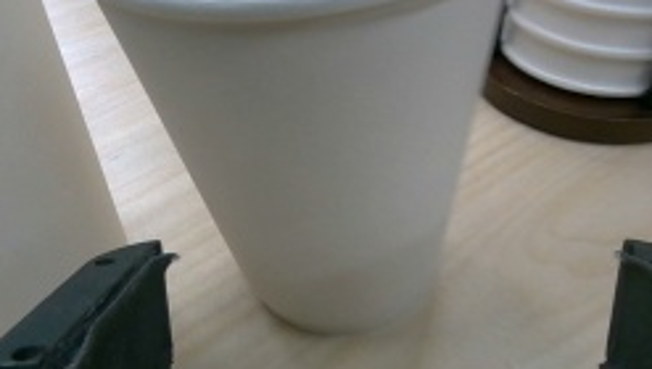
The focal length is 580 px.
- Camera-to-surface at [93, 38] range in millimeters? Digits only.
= 318
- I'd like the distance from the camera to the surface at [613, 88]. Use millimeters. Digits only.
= 203
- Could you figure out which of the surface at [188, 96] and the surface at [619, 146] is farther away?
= surface at [619, 146]
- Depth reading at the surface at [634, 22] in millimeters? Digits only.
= 187
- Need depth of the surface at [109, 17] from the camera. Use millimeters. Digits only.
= 103
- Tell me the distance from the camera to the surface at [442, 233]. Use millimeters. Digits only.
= 153
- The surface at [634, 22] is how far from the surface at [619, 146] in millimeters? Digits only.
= 45
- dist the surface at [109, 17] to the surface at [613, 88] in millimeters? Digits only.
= 172
